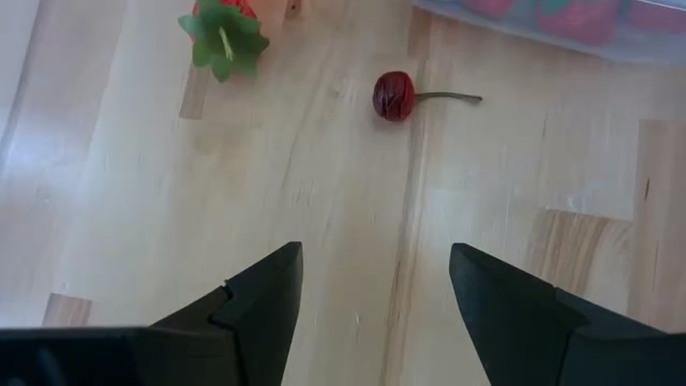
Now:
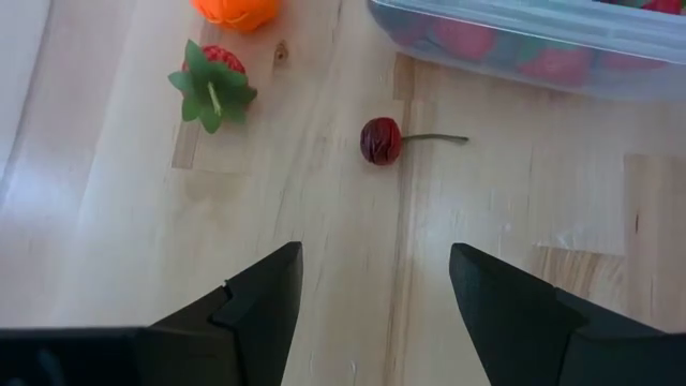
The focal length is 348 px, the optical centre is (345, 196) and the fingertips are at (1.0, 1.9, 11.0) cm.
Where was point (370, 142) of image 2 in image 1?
[383, 96]
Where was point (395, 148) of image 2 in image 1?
[408, 103]
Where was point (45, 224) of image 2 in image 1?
[48, 182]
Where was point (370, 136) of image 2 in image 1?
[383, 90]
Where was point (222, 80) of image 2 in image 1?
[233, 25]
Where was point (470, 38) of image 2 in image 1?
out of view
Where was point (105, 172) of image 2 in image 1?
[112, 121]
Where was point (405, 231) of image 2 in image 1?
[413, 193]
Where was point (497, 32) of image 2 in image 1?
out of view
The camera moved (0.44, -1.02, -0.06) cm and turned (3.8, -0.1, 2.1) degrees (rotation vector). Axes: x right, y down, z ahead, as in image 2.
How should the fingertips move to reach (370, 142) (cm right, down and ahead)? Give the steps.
Same point in image 1: (383, 96)
Lens distortion: small
Without the rotation = (383, 96) rotated by (-3.8, 0.1, -2.1) degrees = (380, 119)
Shift in y = 119 - 142 = -23 px
Pixels from centre = 119 - 196 = -77 px
Depth = (focal length × move down - pixels from centre × move ahead) / shift = (348 × (-1.02) - (-77) × (-0.06)) / (-23) = (-354.96 - 4.62) / (-23) = -359.58 / (-23) = 15.6 cm
Right of the camera = (x - centre x) × depth / focal length = (370 - 345) × 15.6 / 348 = 1.1 cm
Down from the camera = (y - centre y) × depth / focal length = (142 - 196) × 15.6 / 348 = -2.4 cm
Offset = (right, down, depth) - fingertips = (1.1, -2.4, 15.6) - (1.0, 1.9, 11.0) = (0.1, -4.3, 4.6) cm
Between the fingers? no
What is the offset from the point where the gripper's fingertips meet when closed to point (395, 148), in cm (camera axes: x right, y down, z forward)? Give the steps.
Same point in image 1: (408, 103)
Lens distortion: small
Without the rotation = (408, 103) rotated by (-3.8, 0.1, -2.1) degrees = (405, 125)
Shift in y = 125 - 148 = -23 px
Pixels from centre = 125 - 196 = -71 px
Depth = (focal length × move down - pixels from centre × move ahead) / shift = (348 × (-1.02) - (-71) × (-0.06)) / (-23) = (-354.96 - 4.26) / (-23) = -359.22 / (-23) = 15.6 cm
Right of the camera = (x - centre x) × depth / focal length = (395 - 345) × 15.6 / 348 = 2.2 cm
Down from the camera = (y - centre y) × depth / focal length = (148 - 196) × 15.6 / 348 = -2.2 cm
Offset = (right, down, depth) - fingertips = (2.2, -2.2, 15.6) - (1.0, 1.9, 11.0) = (1.2, -4.1, 4.6) cm
Between the fingers? no
